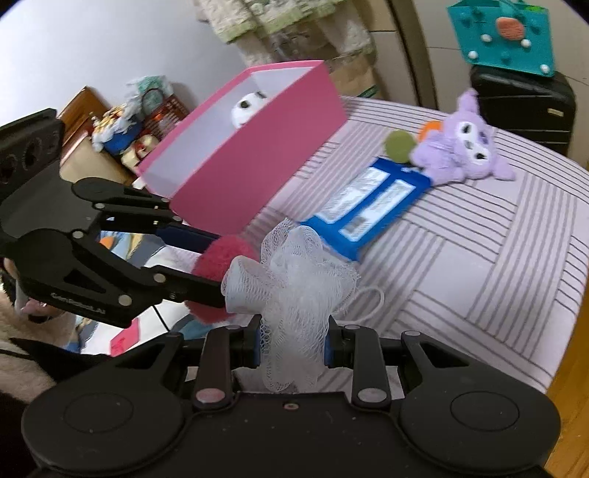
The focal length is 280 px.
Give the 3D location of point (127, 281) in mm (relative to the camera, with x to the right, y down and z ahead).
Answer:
(-88, 14, 129)

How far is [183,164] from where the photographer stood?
1.446 ft

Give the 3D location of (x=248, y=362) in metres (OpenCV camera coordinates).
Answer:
(-0.017, 0.044, 0.106)

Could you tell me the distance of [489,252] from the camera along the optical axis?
0.197 meters

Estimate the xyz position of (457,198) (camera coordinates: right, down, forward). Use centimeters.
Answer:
(16.8, -5.8, 23.7)

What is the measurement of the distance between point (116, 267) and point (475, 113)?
33.7 centimetres

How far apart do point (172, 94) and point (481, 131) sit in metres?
1.319

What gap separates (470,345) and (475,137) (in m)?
0.198

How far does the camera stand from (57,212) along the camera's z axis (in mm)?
131

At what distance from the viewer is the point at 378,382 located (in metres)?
0.068

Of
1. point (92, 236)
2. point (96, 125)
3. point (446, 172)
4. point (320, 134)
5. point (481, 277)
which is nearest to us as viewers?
point (92, 236)

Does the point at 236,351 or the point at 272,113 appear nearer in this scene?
the point at 236,351

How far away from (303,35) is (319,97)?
110.6 cm

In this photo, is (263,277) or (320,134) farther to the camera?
(320,134)

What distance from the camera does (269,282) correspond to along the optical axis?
14.6 centimetres

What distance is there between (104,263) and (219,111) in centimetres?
40.6

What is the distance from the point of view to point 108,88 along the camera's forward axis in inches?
36.16

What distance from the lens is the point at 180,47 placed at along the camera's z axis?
1006 millimetres

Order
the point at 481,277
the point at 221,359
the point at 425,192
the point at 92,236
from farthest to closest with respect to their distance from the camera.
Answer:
the point at 425,192, the point at 481,277, the point at 92,236, the point at 221,359

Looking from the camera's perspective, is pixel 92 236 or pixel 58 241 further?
pixel 92 236

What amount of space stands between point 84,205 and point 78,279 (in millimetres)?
67

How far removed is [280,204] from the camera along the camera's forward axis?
13.56 inches

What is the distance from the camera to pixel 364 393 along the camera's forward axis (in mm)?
62
